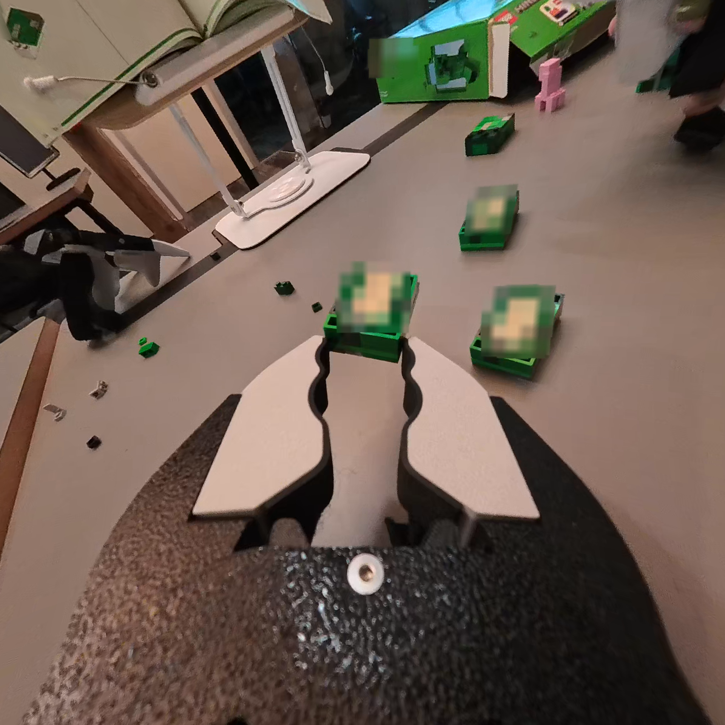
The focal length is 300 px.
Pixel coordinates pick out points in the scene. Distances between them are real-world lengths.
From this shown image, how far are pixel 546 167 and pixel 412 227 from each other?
0.413 ft

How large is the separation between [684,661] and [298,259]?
35.5 cm

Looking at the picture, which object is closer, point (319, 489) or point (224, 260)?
point (319, 489)

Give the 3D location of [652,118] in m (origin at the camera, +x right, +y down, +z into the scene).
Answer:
(0.245, -0.206, 0.257)

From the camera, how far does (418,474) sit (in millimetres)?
70

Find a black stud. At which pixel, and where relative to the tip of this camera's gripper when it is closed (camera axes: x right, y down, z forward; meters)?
(93, 442), offset (-0.227, 0.076, 0.112)

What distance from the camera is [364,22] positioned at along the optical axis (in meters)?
2.688

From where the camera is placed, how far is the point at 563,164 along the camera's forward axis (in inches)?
10.34

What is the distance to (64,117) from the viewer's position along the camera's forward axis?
0.892ft

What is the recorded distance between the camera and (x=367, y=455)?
16.9cm

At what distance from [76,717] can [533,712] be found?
0.182 feet

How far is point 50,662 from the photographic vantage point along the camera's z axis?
16.1 cm

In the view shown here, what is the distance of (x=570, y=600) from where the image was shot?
0.050 meters

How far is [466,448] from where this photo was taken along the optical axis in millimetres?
76

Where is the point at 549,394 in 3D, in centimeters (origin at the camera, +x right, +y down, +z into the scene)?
(9.4, 1.6, 15.4)

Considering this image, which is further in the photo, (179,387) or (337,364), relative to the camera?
(179,387)

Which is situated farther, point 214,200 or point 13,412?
point 214,200

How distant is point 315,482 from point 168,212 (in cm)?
260.8
